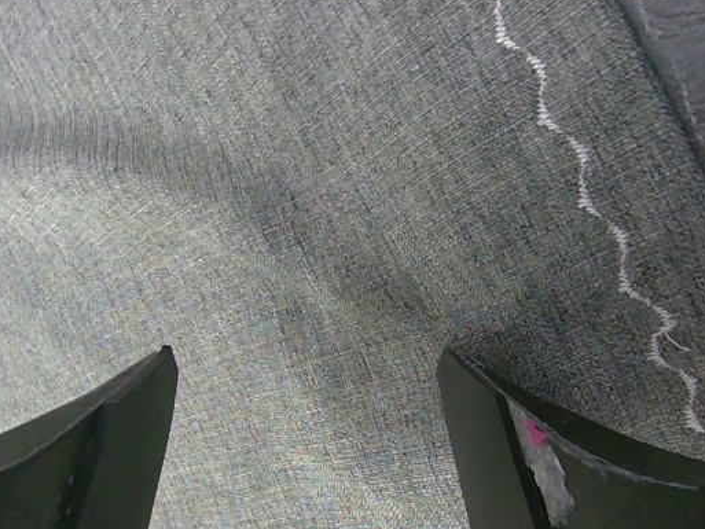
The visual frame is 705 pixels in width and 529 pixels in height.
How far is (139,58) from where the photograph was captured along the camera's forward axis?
0.607 ft

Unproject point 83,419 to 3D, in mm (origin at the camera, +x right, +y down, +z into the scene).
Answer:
(-48, 28, 91)

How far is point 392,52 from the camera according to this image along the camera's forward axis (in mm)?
146

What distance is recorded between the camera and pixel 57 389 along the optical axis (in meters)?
0.243

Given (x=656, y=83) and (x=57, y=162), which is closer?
(x=656, y=83)

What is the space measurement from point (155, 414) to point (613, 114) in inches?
5.03

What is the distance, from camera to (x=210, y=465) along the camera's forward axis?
0.205m

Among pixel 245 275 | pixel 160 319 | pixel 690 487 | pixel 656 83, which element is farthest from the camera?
pixel 160 319

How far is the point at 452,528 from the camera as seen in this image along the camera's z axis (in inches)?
6.40

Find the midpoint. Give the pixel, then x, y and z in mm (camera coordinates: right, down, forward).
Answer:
[305,357], at (-16, 31, 176)

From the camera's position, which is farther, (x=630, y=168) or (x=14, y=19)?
(x=14, y=19)

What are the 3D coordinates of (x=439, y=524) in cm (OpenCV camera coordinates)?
(2.7, 8.0, 16.4)

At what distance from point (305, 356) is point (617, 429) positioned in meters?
0.091

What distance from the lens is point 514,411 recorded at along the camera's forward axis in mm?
101

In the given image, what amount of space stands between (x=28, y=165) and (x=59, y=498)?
0.191m

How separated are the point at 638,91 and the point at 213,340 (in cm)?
14.8

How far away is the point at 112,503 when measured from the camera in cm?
9.6

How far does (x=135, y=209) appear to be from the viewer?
0.199 metres
